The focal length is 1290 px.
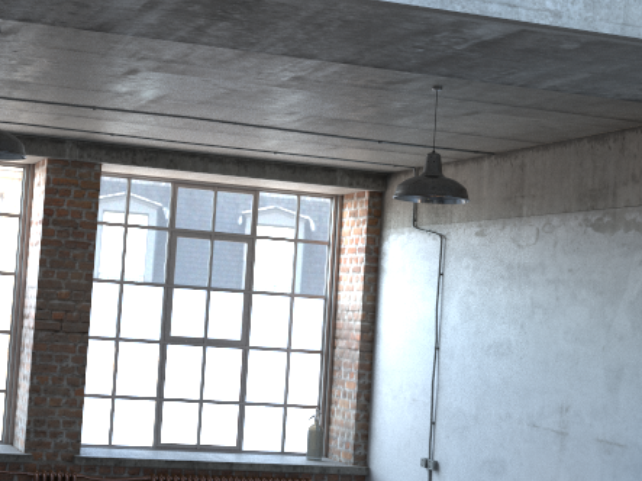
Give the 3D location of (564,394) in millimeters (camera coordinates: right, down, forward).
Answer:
(1889, 1207, 10402)

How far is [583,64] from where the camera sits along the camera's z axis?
17.8 ft

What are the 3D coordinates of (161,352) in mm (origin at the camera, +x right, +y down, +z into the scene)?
(-1684, 1190, 13532)

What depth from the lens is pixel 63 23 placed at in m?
5.11

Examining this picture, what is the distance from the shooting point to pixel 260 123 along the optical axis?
1069 cm

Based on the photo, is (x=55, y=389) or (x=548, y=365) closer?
(x=548, y=365)

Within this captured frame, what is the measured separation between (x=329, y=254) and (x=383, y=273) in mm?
932

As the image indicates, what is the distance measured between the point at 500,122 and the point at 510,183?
150 centimetres

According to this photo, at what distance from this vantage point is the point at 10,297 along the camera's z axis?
42.5 feet

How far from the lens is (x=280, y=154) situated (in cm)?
1261

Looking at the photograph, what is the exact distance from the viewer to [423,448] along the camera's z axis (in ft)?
40.9

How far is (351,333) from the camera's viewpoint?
1381 centimetres

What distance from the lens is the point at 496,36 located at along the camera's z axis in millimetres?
5002

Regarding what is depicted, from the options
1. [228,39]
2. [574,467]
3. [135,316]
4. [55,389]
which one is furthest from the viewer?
[135,316]

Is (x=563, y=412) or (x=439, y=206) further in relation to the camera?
(x=439, y=206)

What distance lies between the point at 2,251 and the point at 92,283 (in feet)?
3.75

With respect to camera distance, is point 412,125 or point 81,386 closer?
point 412,125

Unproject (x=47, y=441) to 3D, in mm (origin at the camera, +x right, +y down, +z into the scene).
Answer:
(-2645, 1948, 12279)

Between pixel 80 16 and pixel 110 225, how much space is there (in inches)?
335

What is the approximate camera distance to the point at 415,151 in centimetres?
1186

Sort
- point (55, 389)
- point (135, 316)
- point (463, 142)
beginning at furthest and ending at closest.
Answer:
point (135, 316) > point (55, 389) > point (463, 142)

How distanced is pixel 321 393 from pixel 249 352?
93 cm

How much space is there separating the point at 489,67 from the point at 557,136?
5.10 meters
